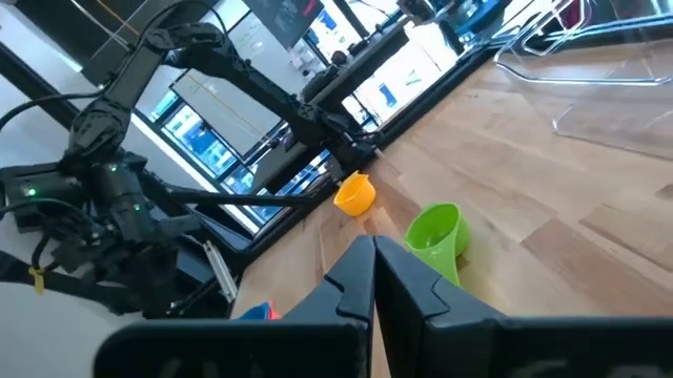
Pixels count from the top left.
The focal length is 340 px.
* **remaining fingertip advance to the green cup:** 188mm
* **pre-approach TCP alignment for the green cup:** 79mm to the right, 111mm down
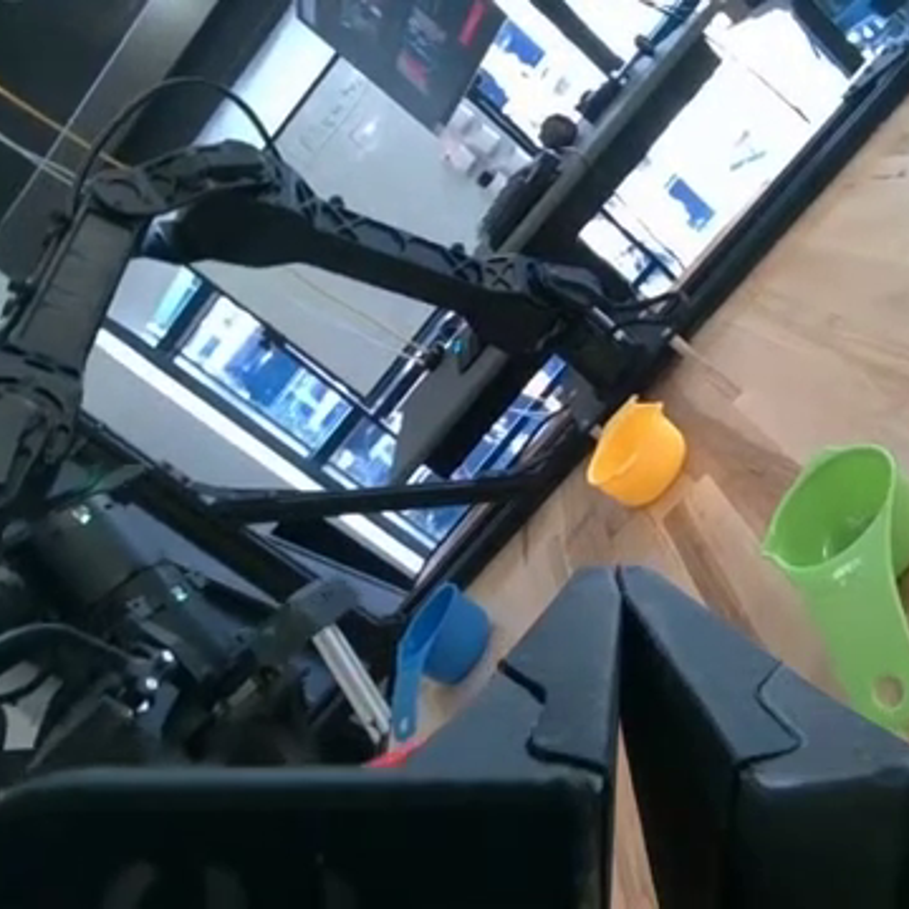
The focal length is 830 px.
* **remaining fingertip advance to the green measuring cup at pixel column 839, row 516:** 245mm
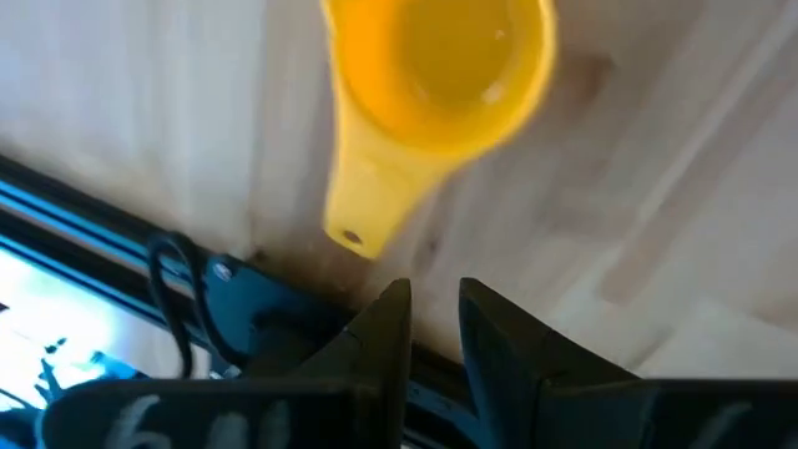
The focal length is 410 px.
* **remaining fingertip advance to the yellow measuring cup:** 79mm
